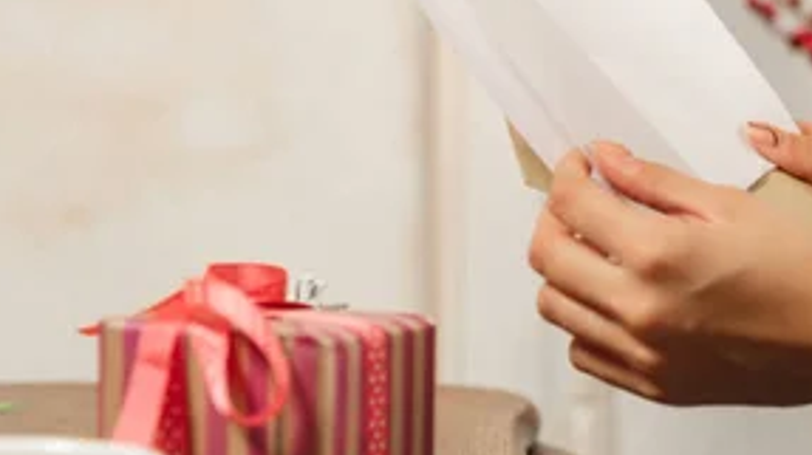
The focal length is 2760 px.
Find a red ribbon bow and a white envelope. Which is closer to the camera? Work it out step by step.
Red ribbon bow: at (213, 346), depth ≈ 93.0 cm
White envelope: at (604, 43), depth ≈ 106.7 cm
Comparison: 93.0 < 106.7
Answer: red ribbon bow
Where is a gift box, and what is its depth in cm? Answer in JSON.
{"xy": [275, 430], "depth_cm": 93.5}
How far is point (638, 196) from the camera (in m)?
1.059
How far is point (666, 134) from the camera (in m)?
1.093
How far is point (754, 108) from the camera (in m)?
1.120
